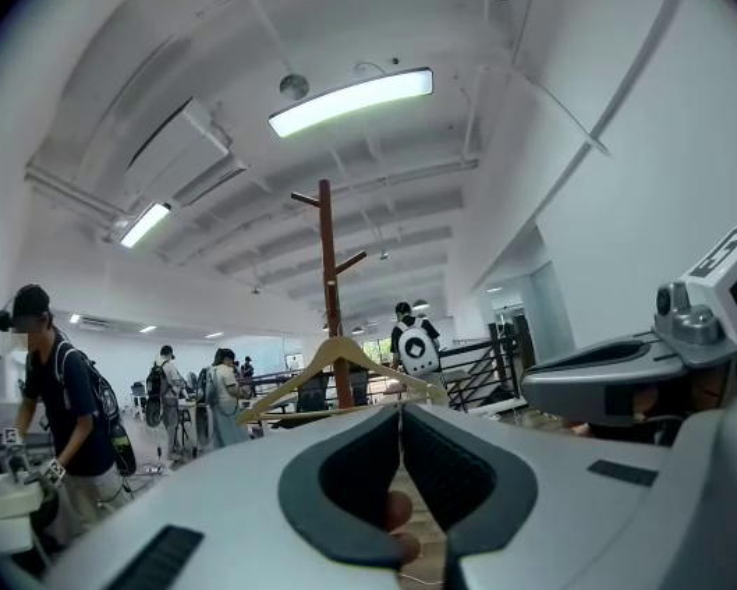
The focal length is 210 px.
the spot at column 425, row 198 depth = 3.5 m
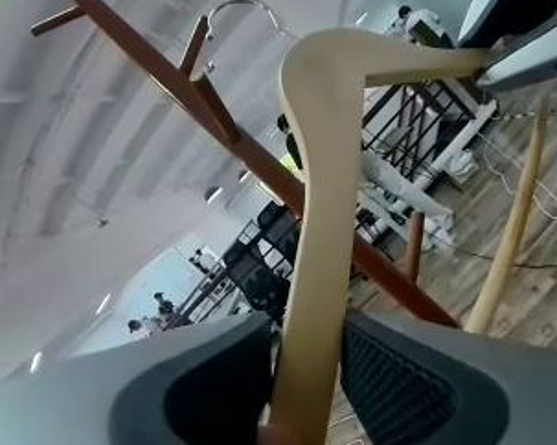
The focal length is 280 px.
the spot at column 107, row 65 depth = 2.6 m
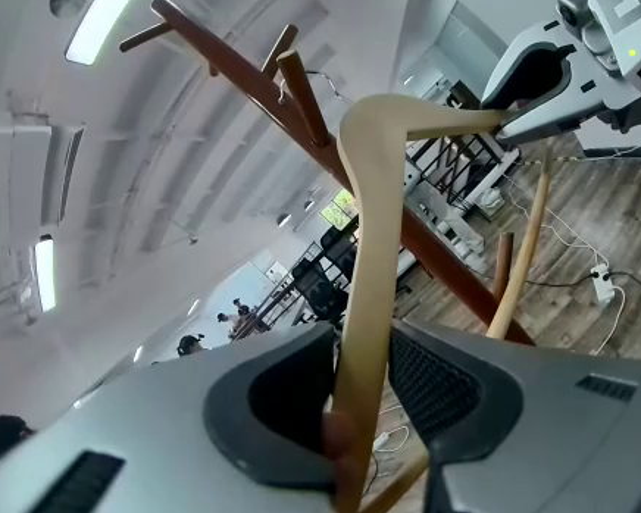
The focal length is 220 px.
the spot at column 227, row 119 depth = 3.0 m
